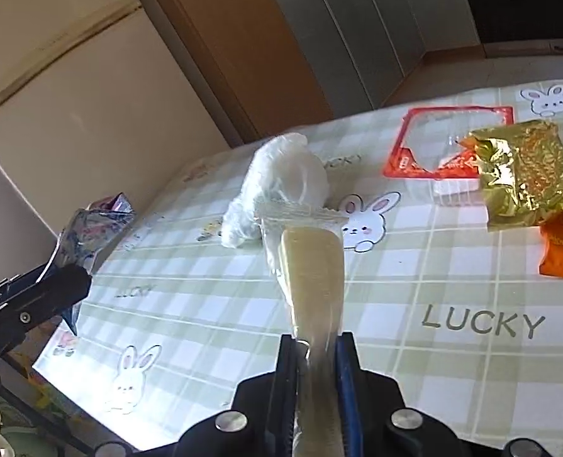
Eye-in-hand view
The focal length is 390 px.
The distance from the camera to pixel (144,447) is 312 millimeters.
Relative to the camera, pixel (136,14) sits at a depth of 769 millimeters.
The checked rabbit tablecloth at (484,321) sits 250 millimeters from the camera.
